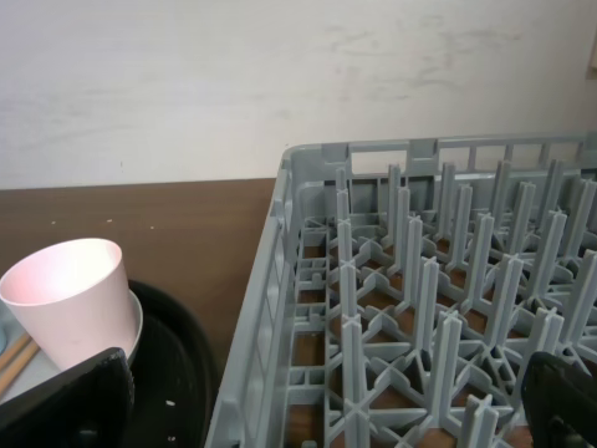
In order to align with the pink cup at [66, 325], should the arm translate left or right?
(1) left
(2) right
1
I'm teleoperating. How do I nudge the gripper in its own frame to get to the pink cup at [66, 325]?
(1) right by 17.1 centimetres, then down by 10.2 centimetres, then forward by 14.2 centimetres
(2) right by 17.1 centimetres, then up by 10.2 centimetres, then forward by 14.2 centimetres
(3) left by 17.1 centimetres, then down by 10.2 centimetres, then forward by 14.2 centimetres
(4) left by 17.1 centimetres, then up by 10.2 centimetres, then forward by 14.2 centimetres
3
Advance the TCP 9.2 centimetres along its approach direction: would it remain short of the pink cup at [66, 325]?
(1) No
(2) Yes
2
